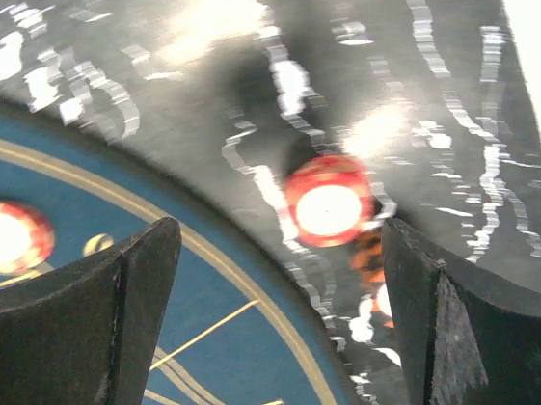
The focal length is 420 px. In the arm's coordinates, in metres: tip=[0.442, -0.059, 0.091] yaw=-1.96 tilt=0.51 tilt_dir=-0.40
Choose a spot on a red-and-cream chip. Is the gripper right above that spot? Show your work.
Red-and-cream chip: pixel (5, 233)
Going straight down, the gripper lands at: (281, 158)
Error right in the picture: about -0.146 m
Error up in the picture: about -0.035 m
Picture right, in the arm's axes = (cos(yaw), sin(yaw)) = (cos(-1.96), sin(-1.96)) = (-0.379, -0.925)
Picture up, in the arm's axes = (-sin(yaw), cos(yaw)) = (0.925, -0.379)
Move = error right * picture right + error up * picture up = -0.146 * (-0.379, -0.925) + (-0.035) * (0.925, -0.379) = (0.023, 0.148) m
Goal = tip + move = (0.442, -0.059) + (0.023, 0.148) = (0.465, 0.089) m
Distance to move = sqrt(0.023^2 + 0.148^2) = 0.150 m
Lined up (within 0.02 m)? 0.150 >= 0.02, so no
